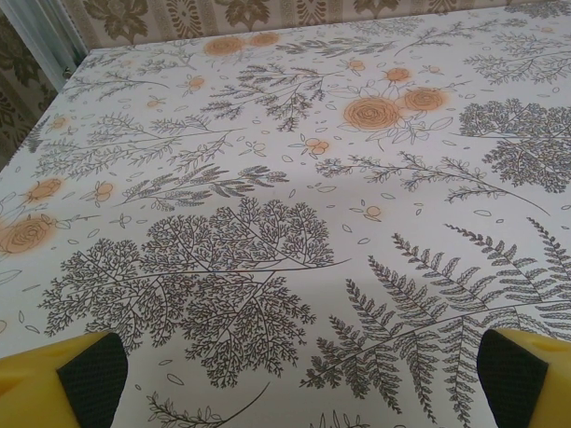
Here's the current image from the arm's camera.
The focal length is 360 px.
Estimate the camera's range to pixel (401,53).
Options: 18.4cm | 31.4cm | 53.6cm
31.4cm
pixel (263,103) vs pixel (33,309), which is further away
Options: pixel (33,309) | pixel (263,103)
pixel (263,103)
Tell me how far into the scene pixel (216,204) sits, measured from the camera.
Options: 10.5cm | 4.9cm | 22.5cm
22.5cm
